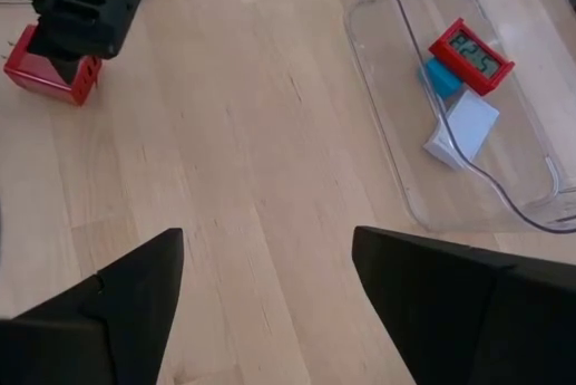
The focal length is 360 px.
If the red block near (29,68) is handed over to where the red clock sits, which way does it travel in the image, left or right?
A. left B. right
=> B
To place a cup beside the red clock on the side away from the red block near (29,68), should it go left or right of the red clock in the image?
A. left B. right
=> B
